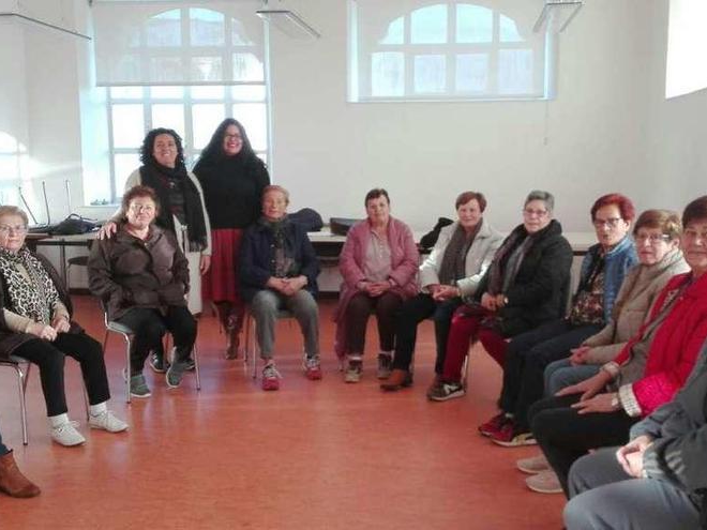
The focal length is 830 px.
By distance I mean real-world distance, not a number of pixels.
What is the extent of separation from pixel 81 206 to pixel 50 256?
1.86 ft

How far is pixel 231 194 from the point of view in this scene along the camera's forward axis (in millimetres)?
5180

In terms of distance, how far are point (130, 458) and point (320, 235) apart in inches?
140

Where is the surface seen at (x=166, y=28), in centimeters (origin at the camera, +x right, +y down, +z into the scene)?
(-175, -222, 781)

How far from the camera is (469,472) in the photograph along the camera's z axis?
11.2 feet

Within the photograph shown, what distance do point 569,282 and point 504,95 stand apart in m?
3.75

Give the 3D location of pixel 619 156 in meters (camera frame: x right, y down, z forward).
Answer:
(2.37, -0.96, 7.28)

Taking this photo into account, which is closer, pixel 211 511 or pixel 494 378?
pixel 211 511

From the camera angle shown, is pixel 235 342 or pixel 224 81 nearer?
pixel 235 342

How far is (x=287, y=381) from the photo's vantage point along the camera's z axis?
4867 millimetres

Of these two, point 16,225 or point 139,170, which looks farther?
point 139,170

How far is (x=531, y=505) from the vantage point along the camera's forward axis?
309 centimetres

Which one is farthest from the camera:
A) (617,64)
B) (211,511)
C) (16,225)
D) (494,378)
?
(617,64)

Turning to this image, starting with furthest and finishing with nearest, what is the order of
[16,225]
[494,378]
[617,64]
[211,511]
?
[617,64] > [494,378] > [16,225] > [211,511]

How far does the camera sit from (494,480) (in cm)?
334

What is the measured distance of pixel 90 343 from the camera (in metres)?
3.96

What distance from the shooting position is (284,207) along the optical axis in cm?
502

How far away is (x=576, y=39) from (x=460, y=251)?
3.31 meters

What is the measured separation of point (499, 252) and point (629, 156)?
348 cm

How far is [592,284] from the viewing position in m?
3.67

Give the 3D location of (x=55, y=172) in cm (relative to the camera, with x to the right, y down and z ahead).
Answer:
(-279, -86, 783)

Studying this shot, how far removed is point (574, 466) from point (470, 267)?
8.03 ft

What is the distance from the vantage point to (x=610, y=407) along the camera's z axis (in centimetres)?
264
